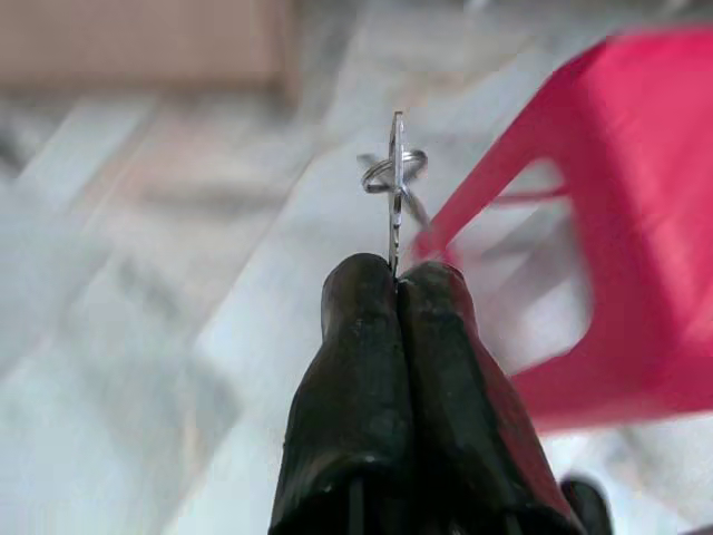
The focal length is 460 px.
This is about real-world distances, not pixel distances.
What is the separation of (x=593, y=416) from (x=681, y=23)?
99.4 centimetres

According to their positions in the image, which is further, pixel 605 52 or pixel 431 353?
pixel 605 52

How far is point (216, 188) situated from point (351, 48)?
385 millimetres

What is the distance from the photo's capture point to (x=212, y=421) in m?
0.644

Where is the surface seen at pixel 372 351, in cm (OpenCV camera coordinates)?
(0.1, 1.1, 6.3)

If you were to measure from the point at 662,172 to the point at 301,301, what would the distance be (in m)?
0.525

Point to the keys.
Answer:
(394,185)

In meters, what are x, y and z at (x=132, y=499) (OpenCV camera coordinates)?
(-0.322, 0.315, 0.607)

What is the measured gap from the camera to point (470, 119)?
83.6 cm

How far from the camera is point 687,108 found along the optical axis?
315mm

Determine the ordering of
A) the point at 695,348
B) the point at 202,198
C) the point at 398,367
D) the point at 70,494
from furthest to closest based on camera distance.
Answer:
the point at 202,198 > the point at 70,494 > the point at 695,348 > the point at 398,367

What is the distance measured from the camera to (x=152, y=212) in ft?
2.516

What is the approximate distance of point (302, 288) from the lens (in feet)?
2.363

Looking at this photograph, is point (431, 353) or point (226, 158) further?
point (226, 158)

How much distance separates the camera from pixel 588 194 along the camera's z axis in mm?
317

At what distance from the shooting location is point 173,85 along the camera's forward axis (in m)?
0.781

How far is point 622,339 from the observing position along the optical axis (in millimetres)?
292

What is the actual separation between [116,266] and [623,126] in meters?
0.728
